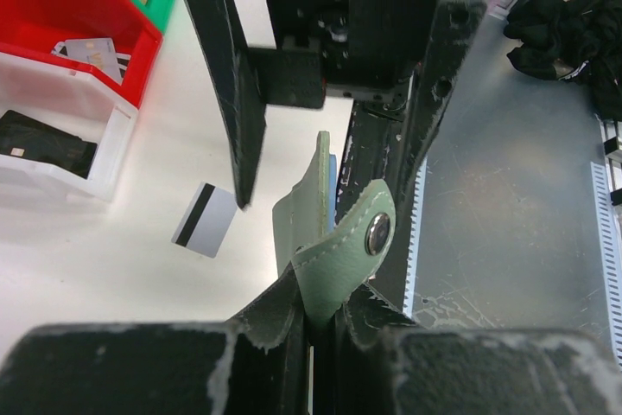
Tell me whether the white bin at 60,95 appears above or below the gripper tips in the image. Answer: The white bin at 60,95 appears above the gripper tips in the image.
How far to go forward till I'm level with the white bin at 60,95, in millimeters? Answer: It's 287 mm.
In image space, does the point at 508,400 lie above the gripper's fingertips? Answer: No.
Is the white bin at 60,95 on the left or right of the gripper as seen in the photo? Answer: Left.
